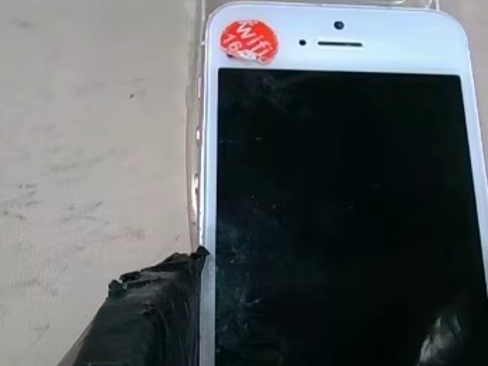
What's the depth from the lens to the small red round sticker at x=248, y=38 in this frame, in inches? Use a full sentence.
The small red round sticker at x=248, y=38 lies at roughly 5 in from the camera.
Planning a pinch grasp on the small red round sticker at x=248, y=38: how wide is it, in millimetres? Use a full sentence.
Width-wise, the small red round sticker at x=248, y=38 comes in at 12 mm.
